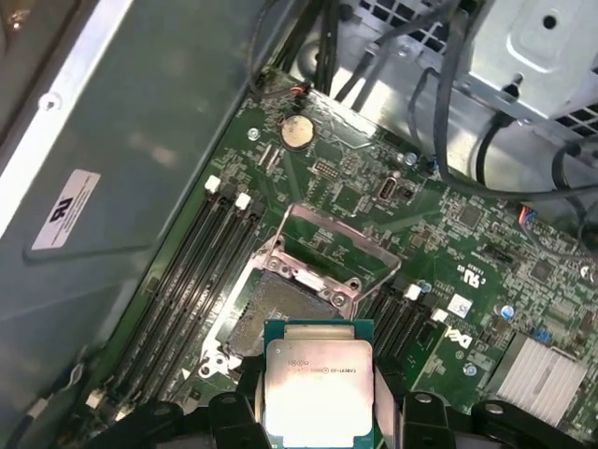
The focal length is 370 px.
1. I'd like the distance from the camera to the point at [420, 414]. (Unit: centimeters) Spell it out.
Ten centimetres
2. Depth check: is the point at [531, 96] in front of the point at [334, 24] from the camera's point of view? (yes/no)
Yes
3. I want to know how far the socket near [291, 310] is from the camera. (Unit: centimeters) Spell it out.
Twenty-three centimetres
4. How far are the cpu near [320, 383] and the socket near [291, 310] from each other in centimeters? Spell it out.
Nine centimetres
